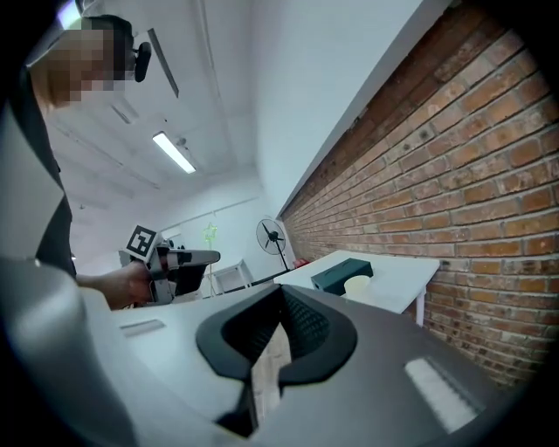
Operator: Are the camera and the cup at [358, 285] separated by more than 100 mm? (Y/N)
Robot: Y.
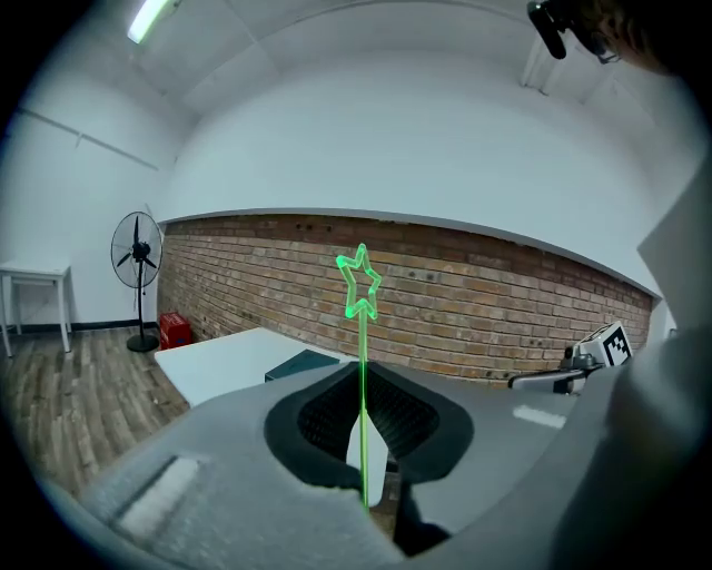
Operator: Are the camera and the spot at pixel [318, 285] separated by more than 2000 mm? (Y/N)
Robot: N.
